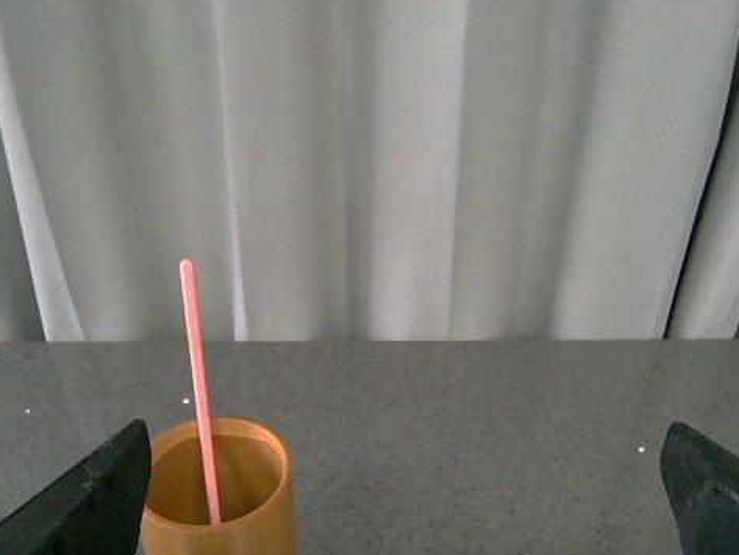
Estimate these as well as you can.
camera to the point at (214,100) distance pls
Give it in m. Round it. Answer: 0.54 m.
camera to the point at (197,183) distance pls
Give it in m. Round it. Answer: 0.60 m.
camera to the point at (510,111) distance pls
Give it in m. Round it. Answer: 0.56 m.
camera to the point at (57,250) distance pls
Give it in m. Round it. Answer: 0.58 m.
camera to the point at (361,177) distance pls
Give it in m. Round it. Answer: 0.59 m.
